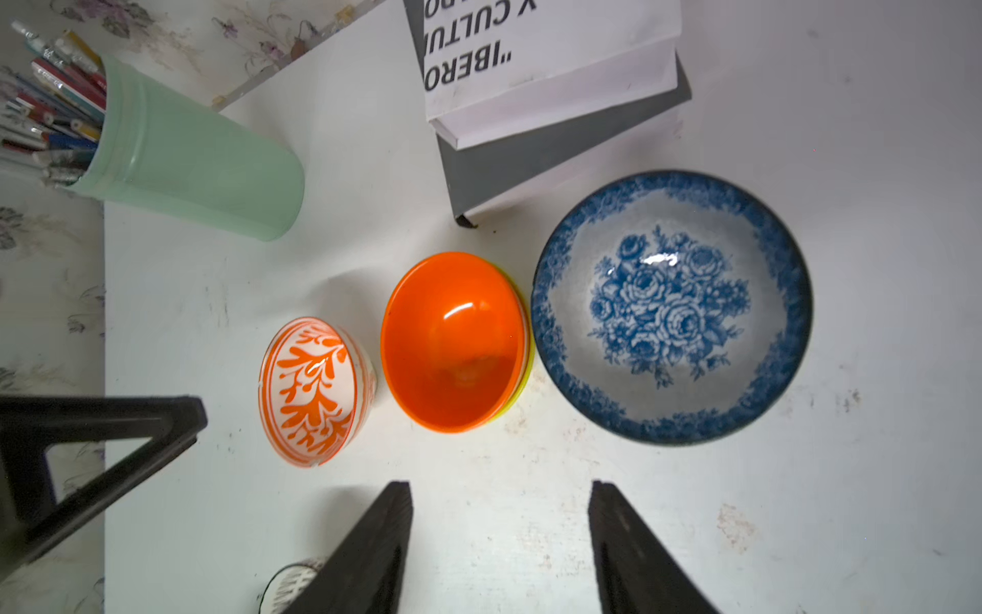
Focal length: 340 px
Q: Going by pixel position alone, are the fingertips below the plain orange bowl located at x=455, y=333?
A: Yes.
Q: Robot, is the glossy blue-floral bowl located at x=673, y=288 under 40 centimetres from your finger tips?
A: Yes.
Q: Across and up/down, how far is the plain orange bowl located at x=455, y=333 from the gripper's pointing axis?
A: 3.2 centimetres to the left, then 5.6 centimetres down.
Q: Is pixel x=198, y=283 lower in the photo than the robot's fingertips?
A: No.
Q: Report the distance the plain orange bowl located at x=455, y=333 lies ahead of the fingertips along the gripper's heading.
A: Around 17.7 centimetres.
